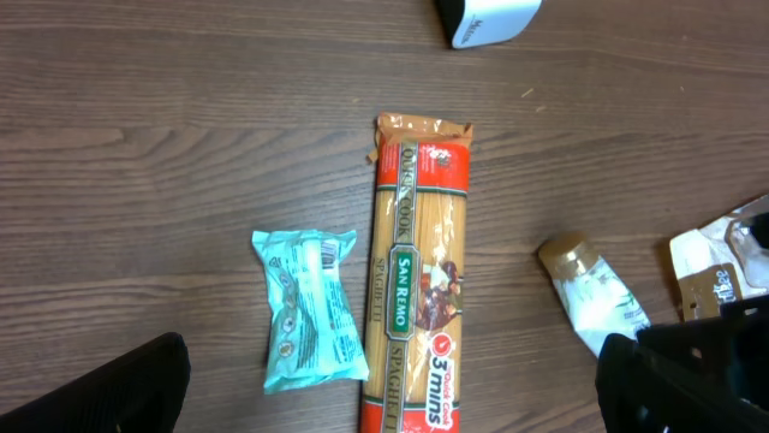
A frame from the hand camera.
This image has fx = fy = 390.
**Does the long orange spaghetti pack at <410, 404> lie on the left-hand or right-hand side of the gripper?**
My answer: right.

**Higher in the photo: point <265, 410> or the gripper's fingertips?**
The gripper's fingertips are higher in the photo.

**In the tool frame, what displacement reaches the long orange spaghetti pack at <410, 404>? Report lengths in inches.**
The gripper should go 0.8 inches to the right, 7.8 inches down and 5.6 inches forward.

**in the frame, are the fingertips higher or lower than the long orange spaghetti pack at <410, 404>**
In the frame, the fingertips appear higher than the long orange spaghetti pack at <410, 404>.

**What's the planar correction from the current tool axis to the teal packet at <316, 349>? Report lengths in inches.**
To line the gripper up with the teal packet at <316, 349> in its own frame, it should move 2.1 inches to the left and 6.1 inches down.

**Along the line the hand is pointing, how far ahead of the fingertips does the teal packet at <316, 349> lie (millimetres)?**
Still 158 millimetres.

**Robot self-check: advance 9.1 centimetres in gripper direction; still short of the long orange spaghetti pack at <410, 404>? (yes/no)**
yes

